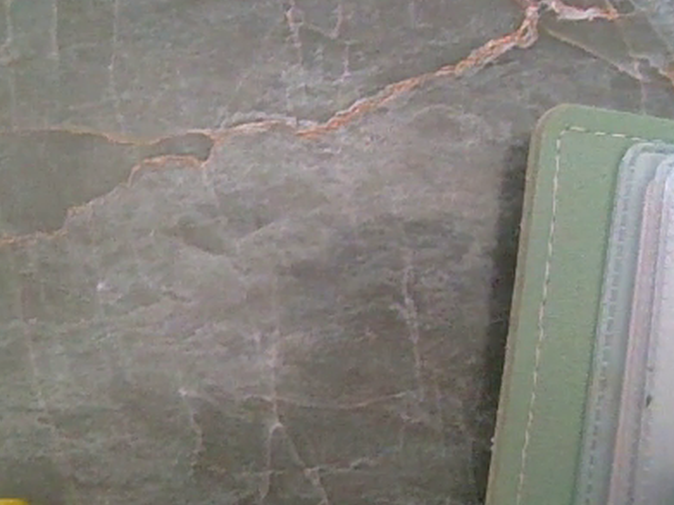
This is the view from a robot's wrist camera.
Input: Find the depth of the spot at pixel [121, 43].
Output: 0.107 metres
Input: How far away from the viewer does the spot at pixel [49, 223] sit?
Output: 0.106 metres
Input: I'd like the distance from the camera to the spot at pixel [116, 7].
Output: 0.107 metres
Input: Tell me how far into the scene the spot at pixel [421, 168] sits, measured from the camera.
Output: 0.104 metres
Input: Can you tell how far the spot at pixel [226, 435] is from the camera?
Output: 0.103 metres
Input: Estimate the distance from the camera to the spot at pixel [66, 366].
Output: 0.104 metres
